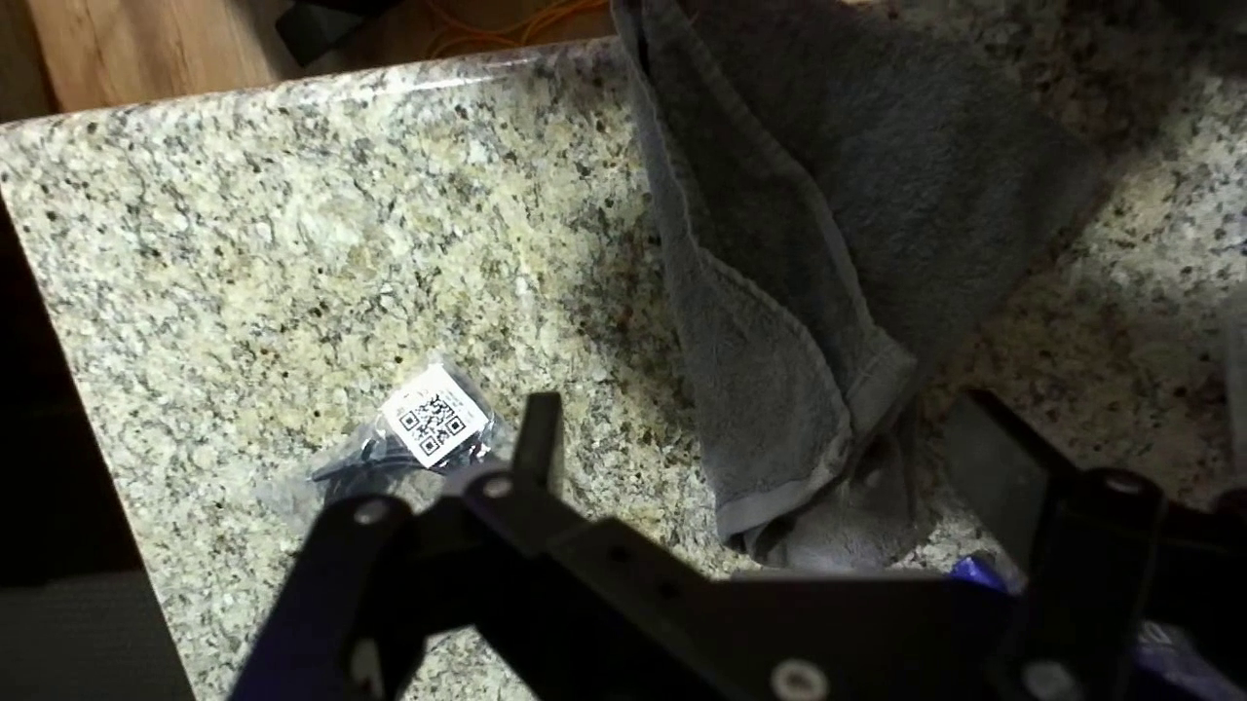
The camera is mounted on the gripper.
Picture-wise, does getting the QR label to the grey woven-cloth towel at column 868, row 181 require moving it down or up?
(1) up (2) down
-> 1
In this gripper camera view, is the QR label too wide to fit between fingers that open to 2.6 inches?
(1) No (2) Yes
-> 1
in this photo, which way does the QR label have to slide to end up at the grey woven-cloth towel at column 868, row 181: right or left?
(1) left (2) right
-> 2
